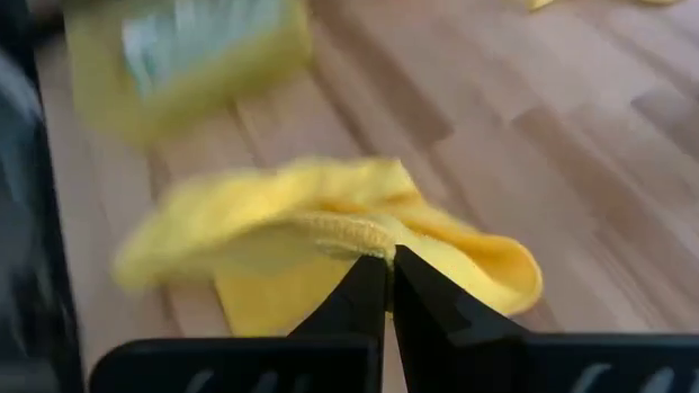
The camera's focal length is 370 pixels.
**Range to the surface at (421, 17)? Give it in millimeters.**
418 millimeters.

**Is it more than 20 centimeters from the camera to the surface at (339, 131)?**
Yes

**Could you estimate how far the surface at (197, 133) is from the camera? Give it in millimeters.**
Approximately 415 millimeters.

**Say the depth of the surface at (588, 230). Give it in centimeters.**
Looks like 28.6 centimeters.

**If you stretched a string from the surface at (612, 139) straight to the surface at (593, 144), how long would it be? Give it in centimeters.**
That's roughly 1.7 centimeters.

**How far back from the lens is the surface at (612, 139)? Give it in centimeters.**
I'd say 31.2 centimeters.

